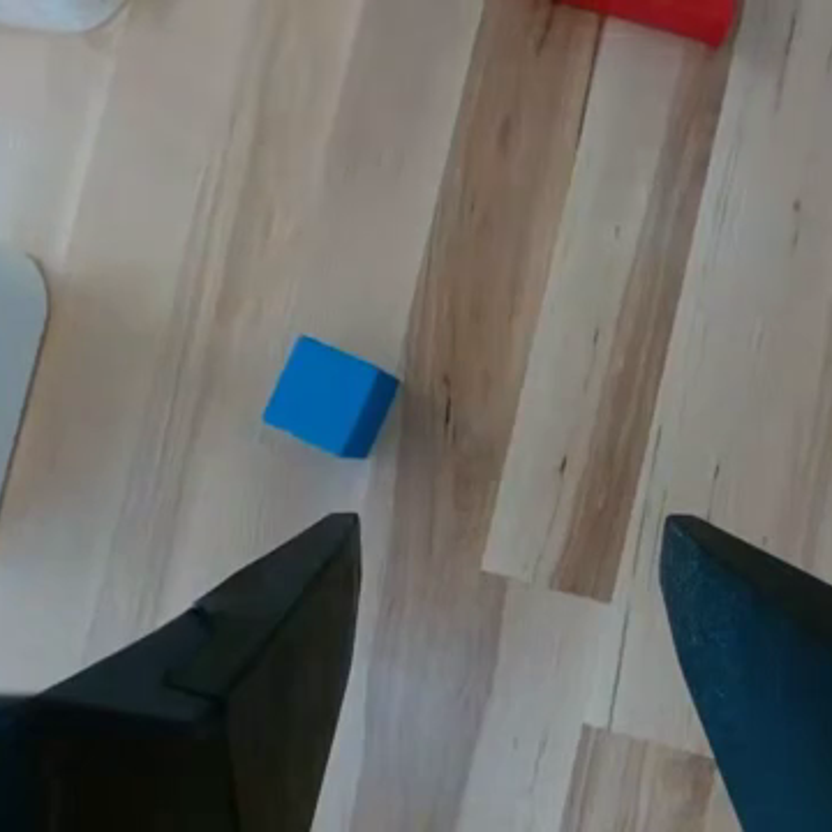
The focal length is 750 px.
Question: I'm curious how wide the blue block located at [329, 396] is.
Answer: Best guess: 36 mm.

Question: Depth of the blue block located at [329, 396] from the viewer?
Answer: 234 mm from the camera.

